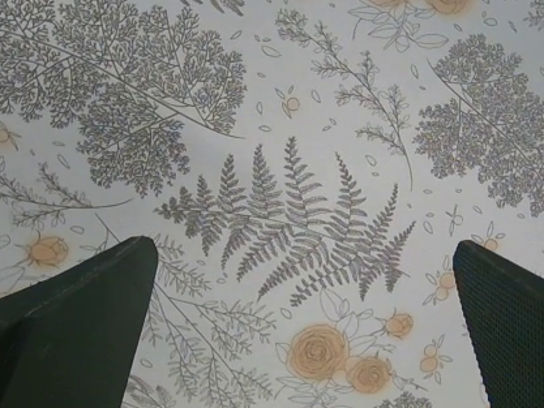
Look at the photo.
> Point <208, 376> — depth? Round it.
32 cm
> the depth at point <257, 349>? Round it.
32 cm
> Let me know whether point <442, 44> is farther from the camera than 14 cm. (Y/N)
Y
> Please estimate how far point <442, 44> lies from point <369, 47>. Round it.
5 cm
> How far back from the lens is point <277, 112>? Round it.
29 cm
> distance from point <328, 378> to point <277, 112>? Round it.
18 cm
